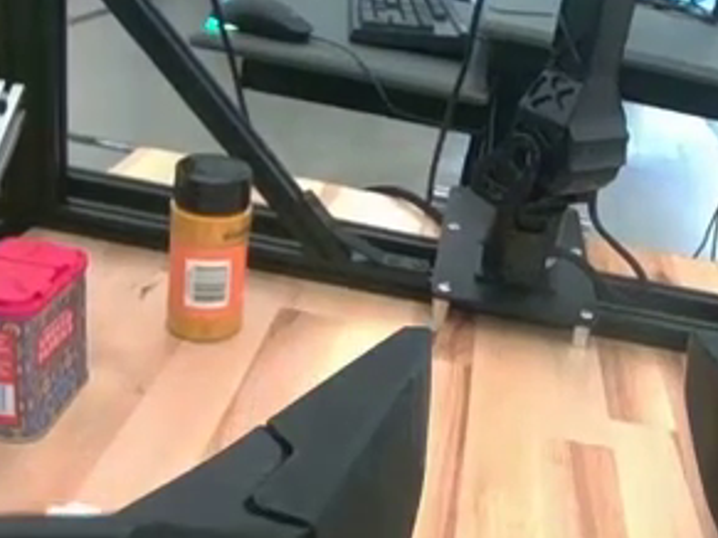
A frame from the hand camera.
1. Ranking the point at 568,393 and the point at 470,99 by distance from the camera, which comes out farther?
The point at 470,99.
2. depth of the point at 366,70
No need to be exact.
Roughly 93 centimeters.
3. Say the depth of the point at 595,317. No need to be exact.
Roughly 58 centimeters.
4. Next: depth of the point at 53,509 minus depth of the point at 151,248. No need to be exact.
Roughly -23 centimeters.
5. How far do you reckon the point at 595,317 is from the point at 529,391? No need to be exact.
Roughly 9 centimeters.
